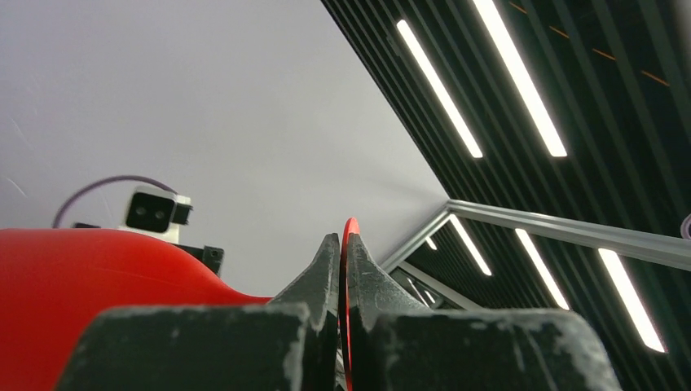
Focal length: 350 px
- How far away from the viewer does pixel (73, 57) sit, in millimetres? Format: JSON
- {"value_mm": 700}
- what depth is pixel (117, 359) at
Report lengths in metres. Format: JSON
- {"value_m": 0.031}
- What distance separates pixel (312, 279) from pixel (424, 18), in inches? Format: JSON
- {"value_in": 98.4}
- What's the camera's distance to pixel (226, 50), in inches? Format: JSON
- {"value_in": 30.8}
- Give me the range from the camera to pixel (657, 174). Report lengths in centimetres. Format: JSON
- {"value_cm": 172.2}
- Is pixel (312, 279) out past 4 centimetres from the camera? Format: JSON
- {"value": true}
